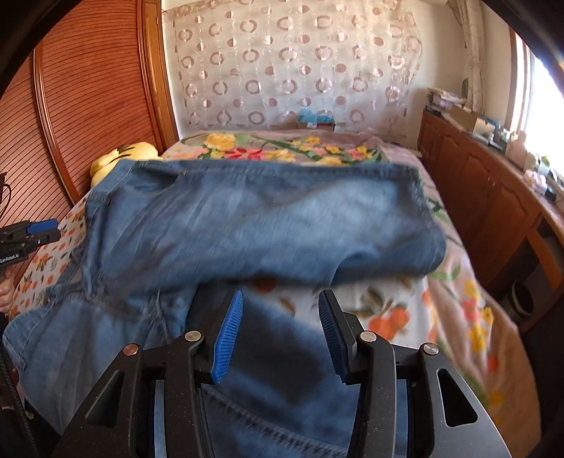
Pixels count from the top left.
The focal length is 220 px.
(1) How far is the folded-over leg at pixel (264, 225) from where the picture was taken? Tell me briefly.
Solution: It's 0.20 m away.
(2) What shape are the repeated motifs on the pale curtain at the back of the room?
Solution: Round rings
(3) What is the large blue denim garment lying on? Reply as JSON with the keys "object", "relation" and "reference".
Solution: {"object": "blue denim garment", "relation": "on", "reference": "bed with a floral sheet"}
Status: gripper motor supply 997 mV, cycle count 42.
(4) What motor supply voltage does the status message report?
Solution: 997 mV
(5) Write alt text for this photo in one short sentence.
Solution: A two-fingered gripper reaches over blue denim clothing spread on a bed with a floral sheet.
